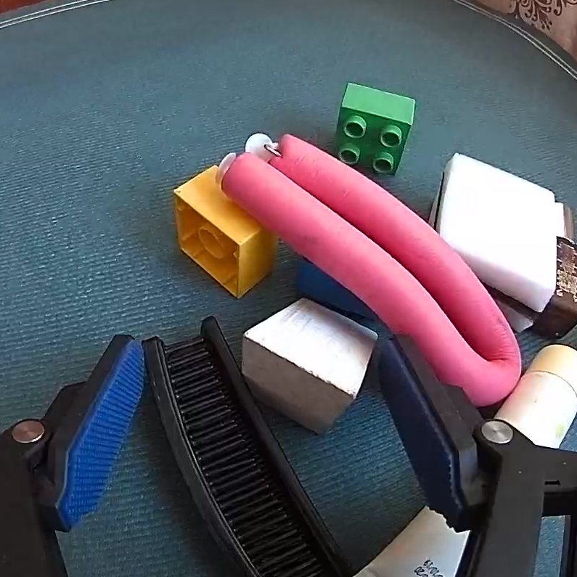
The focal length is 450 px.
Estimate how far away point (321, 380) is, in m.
0.104
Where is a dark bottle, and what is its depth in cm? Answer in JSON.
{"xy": [567, 284], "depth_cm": 13.6}
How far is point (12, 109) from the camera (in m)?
0.238
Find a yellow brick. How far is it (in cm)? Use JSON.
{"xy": [223, 240], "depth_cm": 14.2}
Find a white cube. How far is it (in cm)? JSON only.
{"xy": [310, 363], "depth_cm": 10.6}
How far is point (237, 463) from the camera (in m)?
0.105
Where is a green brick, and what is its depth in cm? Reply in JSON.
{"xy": [375, 128], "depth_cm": 18.2}
